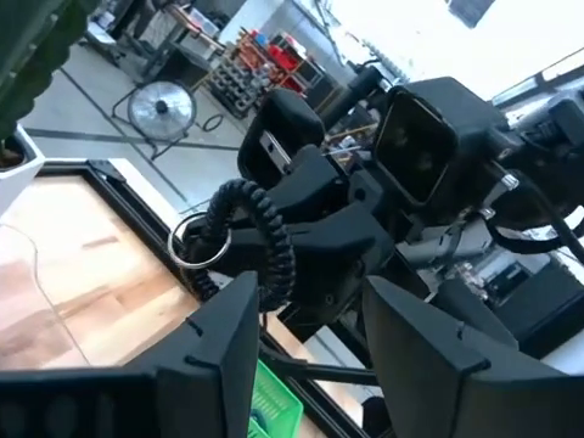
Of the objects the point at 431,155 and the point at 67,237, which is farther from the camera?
the point at 67,237

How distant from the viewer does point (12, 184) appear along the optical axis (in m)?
0.385

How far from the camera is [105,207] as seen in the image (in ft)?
2.290

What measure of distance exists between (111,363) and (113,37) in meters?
4.718

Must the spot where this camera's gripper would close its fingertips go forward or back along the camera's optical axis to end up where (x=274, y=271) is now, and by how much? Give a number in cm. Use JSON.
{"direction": "forward", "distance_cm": 2.8}

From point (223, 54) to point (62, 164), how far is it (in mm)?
4711

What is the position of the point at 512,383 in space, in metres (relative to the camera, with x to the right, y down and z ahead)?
(0.029, 0.021, 0.051)

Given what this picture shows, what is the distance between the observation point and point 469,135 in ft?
0.541

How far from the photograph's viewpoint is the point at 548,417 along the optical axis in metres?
0.045

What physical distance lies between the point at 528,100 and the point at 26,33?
310.9 cm

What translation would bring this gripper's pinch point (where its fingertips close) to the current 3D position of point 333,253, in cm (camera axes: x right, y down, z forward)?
(1.1, -0.5, 6.0)

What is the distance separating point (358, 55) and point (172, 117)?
2.668 meters

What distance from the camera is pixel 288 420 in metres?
0.572

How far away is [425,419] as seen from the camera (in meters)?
0.073

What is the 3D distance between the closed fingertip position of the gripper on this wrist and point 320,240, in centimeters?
6.0

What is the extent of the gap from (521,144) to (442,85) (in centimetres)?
4.5

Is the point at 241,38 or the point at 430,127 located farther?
the point at 241,38

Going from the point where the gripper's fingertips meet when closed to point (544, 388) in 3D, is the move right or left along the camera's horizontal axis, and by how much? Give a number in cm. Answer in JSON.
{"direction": "right", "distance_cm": 2.2}

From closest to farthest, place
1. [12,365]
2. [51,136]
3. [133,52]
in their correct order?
1. [12,365]
2. [51,136]
3. [133,52]

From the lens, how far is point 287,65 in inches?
194.41

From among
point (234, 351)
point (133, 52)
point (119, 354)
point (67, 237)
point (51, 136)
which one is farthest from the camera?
point (133, 52)

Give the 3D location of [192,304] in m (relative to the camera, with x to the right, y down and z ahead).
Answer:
(-0.173, 0.149, 0.678)

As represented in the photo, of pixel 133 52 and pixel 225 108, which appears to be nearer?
pixel 133 52

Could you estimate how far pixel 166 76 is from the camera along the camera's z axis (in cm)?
420.7

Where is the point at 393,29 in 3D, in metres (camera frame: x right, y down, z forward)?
(1.195, -2.230, 4.675)

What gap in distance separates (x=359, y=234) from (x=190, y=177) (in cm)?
342.9

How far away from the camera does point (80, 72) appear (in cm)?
352.6
